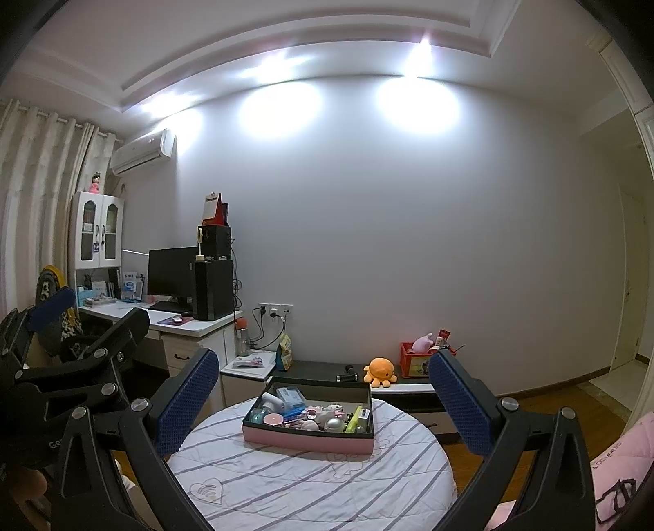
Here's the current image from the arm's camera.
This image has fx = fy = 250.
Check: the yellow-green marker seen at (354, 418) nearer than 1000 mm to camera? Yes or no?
Yes
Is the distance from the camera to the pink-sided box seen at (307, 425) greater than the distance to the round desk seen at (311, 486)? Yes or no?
Yes
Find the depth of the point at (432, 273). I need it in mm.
1498 mm
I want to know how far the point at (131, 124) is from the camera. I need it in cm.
164.2 cm
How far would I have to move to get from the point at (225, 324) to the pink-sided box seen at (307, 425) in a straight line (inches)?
44.3 in
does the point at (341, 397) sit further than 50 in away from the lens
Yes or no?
No
